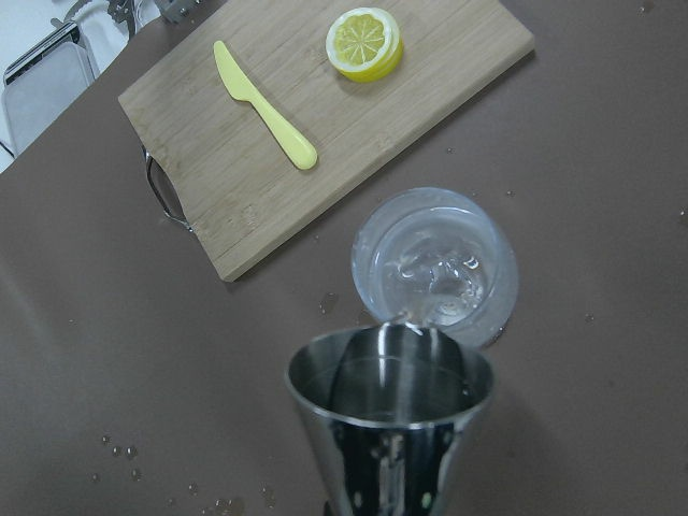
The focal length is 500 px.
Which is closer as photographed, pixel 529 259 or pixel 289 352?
pixel 529 259

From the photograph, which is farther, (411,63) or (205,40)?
(205,40)

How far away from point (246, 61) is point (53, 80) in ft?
1.204

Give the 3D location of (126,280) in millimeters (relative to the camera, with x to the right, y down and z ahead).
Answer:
(-216, 19, 494)

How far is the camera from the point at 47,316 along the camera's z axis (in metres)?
0.517

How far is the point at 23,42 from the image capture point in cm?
76.1

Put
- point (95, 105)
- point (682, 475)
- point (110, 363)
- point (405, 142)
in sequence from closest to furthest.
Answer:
point (682, 475) < point (405, 142) < point (110, 363) < point (95, 105)

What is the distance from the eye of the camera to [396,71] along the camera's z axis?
1.390ft

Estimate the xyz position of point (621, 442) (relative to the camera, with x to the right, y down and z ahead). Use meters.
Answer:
(0.190, 0.124, 0.341)

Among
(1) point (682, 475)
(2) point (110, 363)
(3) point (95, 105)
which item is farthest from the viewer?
(3) point (95, 105)

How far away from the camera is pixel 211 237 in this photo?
452 mm

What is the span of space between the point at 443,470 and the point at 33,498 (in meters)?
0.473

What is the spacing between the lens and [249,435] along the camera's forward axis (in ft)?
1.398

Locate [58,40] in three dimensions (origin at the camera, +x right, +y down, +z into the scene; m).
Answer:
(-0.400, -0.308, 0.695)

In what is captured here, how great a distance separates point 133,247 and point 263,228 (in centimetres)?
15.3

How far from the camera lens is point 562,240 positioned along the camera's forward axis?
14.77 inches

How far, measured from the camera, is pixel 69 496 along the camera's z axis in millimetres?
473

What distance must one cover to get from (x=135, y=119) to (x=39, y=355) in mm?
261

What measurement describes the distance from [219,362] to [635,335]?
332mm

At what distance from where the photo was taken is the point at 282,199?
43.6 centimetres

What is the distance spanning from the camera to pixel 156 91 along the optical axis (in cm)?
50.1

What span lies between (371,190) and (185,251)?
0.619 feet

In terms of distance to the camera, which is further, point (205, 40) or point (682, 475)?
point (205, 40)
